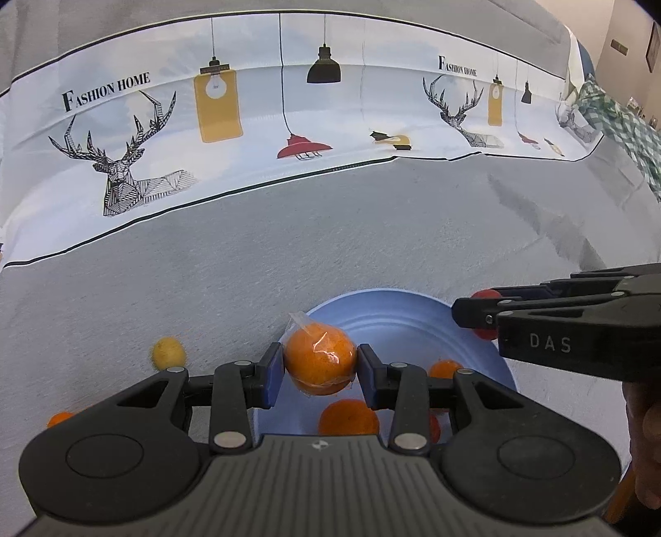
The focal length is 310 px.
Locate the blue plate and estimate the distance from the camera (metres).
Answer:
[396,318], 0.247 metres

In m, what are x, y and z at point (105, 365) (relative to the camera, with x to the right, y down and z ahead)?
(-0.177, 0.073, 0.197)

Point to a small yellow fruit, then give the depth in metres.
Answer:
(167,352), 0.200 metres

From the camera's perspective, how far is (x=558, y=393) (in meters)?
0.222

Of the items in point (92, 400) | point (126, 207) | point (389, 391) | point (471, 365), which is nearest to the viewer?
point (389, 391)

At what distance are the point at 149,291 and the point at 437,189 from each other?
14.34 inches

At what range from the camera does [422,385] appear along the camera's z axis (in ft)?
0.287

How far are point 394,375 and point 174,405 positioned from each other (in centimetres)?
7.3

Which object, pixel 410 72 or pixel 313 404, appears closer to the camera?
pixel 313 404

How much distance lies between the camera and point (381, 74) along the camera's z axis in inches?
17.19

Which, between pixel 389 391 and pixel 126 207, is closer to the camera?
pixel 389 391

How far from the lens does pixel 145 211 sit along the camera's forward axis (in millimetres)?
300

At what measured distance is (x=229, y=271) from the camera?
0.270 metres

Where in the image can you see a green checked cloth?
(620, 120)

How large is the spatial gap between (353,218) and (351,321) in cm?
13.3

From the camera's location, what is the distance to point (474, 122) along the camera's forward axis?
1.881 feet

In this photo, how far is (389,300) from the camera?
0.804ft

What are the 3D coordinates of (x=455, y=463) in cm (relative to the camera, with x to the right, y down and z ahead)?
(2.7, 3.8, 5.0)

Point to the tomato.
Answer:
(485, 334)

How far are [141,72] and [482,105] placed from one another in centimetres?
67.7

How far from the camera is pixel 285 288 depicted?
26.7 cm
